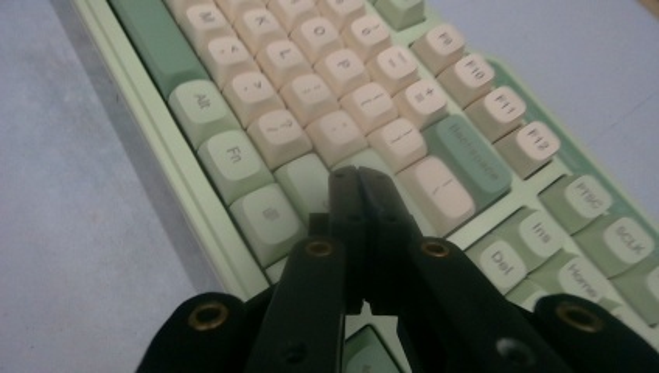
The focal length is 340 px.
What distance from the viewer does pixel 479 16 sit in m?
0.226

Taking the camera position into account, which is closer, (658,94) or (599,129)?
(599,129)

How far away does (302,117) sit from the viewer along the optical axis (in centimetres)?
12.3

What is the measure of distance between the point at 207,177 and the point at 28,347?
0.234 ft

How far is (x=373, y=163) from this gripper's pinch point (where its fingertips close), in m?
0.018

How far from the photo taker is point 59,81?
0.453 feet

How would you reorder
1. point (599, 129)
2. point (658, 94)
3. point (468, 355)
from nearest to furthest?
point (468, 355) < point (599, 129) < point (658, 94)

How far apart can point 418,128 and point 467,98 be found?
26 mm

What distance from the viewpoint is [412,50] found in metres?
0.149

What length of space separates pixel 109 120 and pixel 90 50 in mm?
39

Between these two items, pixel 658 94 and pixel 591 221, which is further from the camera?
pixel 658 94

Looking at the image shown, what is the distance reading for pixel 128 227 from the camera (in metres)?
0.120

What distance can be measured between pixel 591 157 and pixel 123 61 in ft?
0.633

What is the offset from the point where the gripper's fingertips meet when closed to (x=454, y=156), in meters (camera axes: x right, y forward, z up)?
(0.037, 0.011, 0.018)

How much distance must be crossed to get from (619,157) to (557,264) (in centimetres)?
13.2

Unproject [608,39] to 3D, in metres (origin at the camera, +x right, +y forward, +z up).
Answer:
(0.208, 0.250, 0.109)

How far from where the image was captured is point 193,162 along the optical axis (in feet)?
0.371

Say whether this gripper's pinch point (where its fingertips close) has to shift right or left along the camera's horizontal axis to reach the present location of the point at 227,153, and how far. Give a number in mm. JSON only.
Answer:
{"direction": "left", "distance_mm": 42}

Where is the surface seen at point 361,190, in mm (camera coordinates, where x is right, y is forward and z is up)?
(9, 89, -1)

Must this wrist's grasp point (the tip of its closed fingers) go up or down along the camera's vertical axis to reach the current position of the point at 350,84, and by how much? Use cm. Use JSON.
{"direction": "up", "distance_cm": 4.6}

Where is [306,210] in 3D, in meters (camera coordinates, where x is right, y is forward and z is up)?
(-0.007, 0.105, -0.008)

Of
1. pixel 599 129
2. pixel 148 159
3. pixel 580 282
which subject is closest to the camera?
pixel 580 282

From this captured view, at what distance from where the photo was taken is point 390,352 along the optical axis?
0.310 ft

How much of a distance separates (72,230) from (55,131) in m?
0.042

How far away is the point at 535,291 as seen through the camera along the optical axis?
110 millimetres

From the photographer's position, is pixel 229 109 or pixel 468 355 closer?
pixel 468 355

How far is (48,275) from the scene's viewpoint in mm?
108
